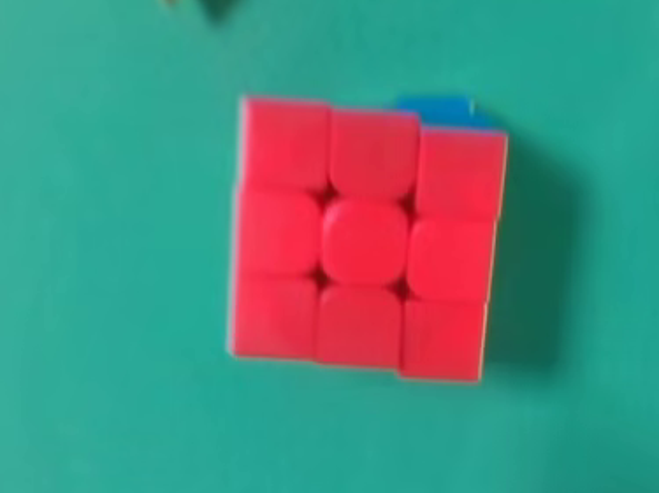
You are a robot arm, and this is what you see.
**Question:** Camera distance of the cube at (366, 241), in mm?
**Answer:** Around 240 mm.

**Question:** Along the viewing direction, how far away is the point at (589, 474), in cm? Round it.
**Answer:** Around 32 cm.

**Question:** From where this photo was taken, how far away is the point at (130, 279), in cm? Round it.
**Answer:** Around 30 cm.

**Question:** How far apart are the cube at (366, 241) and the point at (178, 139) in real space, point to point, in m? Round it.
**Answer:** Around 0.08 m.

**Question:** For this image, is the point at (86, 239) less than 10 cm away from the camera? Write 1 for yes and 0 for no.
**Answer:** 0

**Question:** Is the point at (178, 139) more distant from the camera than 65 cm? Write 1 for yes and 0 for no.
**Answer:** 0

